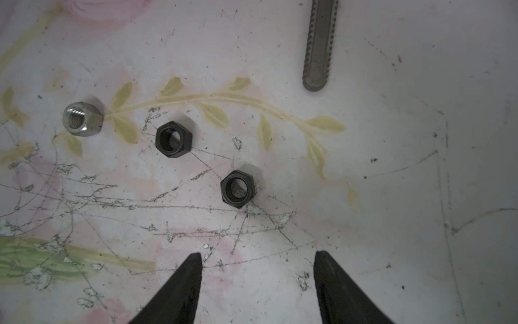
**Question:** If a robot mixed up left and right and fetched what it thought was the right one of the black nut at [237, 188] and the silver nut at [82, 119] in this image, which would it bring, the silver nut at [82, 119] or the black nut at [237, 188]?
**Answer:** The silver nut.

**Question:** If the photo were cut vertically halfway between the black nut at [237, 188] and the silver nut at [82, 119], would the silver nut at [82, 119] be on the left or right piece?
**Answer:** Left.

